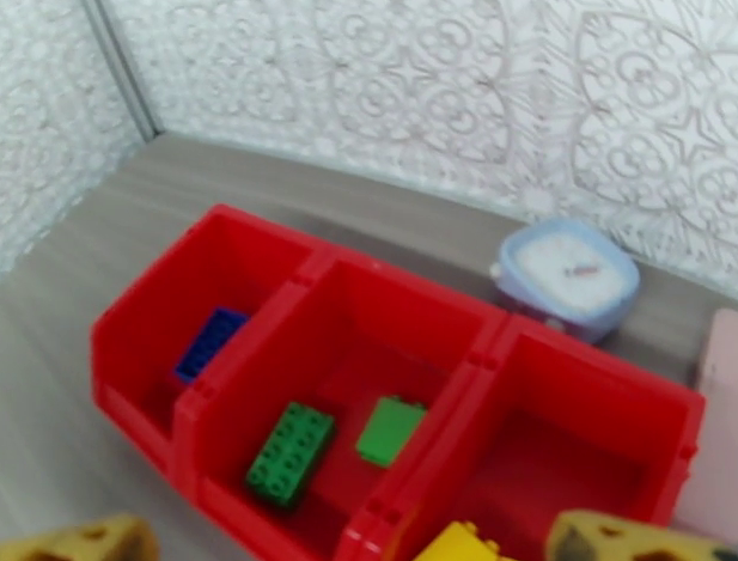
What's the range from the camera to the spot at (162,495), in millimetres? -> Estimated at 301 mm.
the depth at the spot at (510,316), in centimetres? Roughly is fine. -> Roughly 26 cm.
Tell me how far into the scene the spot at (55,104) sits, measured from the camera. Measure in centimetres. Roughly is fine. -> Close to 58 cm.
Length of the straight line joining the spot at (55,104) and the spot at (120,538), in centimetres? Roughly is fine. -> That's roughly 71 cm.
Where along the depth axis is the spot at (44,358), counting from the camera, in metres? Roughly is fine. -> It's 0.41 m away.
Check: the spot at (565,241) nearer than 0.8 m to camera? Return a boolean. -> True
